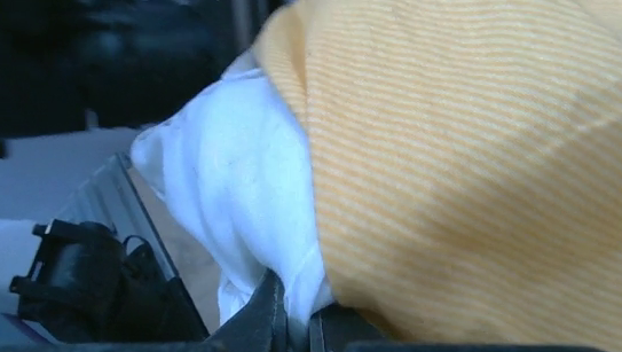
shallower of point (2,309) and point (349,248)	point (349,248)
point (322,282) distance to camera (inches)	4
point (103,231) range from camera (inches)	17
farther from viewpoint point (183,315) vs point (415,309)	point (183,315)
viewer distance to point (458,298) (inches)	5
